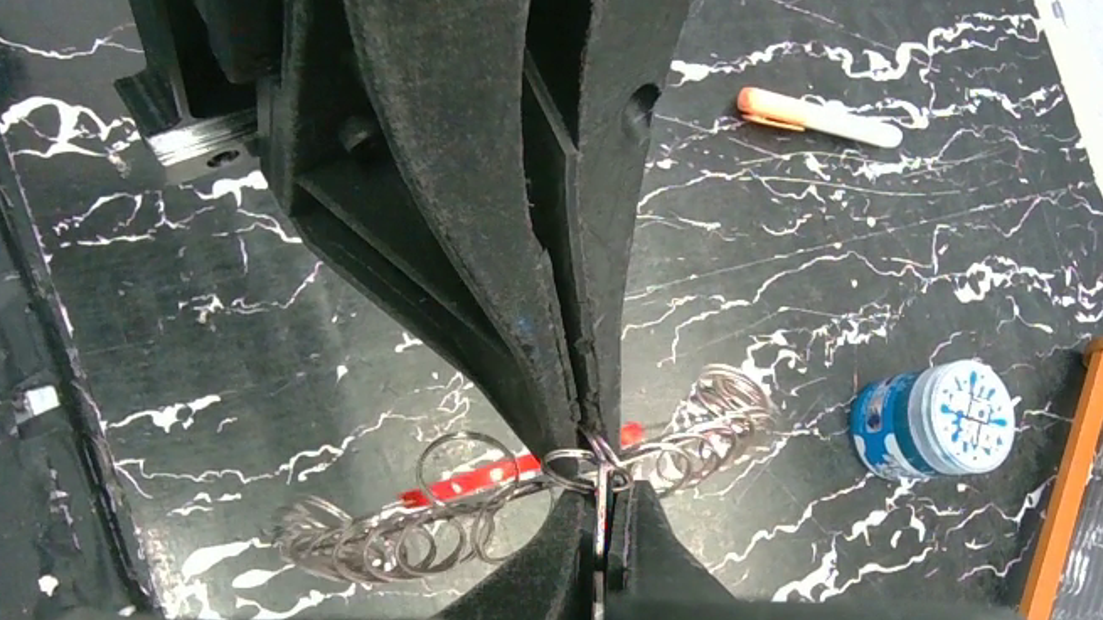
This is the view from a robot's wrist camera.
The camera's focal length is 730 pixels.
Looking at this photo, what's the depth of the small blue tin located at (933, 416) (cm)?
The small blue tin located at (933, 416) sits 39.5 cm from the camera.
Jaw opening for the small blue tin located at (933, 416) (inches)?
Side to side, the width of the small blue tin located at (933, 416) is about 2.3 in.
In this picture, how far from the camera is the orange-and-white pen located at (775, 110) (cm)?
The orange-and-white pen located at (775, 110) is at a depth of 44.7 cm.
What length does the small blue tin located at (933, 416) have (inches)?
The longest visible dimension of the small blue tin located at (933, 416) is 3.6 in.
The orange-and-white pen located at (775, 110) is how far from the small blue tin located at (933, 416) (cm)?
Going straight from the small blue tin located at (933, 416) to the orange-and-white pen located at (775, 110) covers 20.9 cm.
